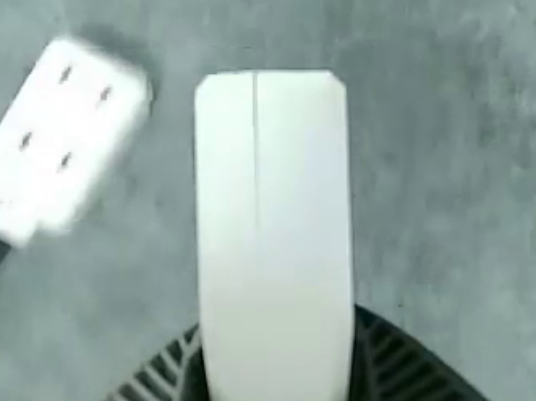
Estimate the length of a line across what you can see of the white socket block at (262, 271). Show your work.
Physical span ≈ 2.1 cm
Opposite edges: (199, 273), (352, 269)
Span in pixels = √((352 - 199)² + (273 - 269)²) = 153 px
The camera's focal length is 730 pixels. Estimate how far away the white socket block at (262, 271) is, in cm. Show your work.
Depth = focal length × physical span / span in pixels = 730 × 2.1 / 153 = 10.0 cm
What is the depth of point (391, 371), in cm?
10.2
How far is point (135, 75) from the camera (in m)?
0.177
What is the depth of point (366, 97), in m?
0.185
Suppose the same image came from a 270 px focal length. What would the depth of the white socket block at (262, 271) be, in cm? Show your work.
Depth = focal length × physical span / span in pixels = 270 × 2.1 / 153 = 3.7 cm
